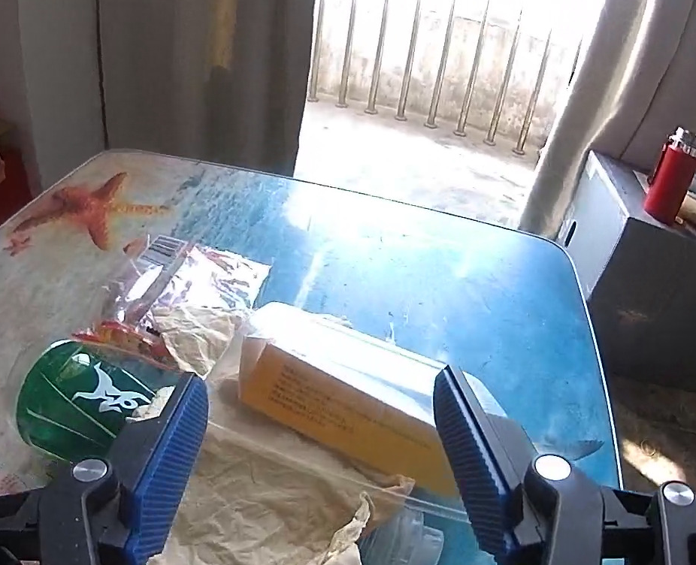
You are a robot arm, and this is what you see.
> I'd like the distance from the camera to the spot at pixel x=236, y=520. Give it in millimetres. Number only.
161
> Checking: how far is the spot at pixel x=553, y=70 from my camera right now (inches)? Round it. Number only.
69
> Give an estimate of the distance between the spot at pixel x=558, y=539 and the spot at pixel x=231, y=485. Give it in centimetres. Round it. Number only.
15
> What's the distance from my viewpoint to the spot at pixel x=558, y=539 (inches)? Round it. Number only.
2
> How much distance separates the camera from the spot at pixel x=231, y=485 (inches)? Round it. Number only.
7
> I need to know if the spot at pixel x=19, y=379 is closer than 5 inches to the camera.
No.
